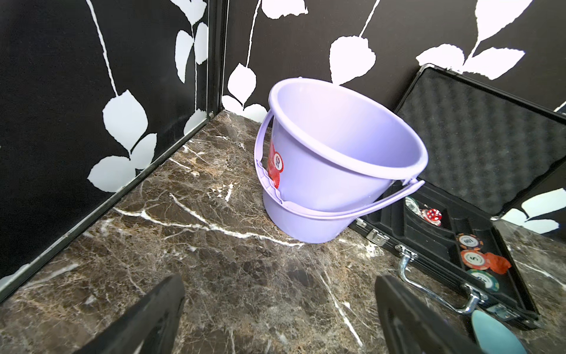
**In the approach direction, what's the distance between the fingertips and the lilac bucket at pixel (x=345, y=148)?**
~273 mm

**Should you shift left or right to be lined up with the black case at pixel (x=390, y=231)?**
right

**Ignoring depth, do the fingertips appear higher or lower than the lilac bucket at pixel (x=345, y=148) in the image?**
lower

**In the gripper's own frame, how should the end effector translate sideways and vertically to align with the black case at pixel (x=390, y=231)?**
188 mm right, 145 mm down

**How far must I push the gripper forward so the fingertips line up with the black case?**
~191 mm

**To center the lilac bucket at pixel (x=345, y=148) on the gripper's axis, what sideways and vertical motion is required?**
120 mm right, 37 mm down

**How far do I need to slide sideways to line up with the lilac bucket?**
120 mm right

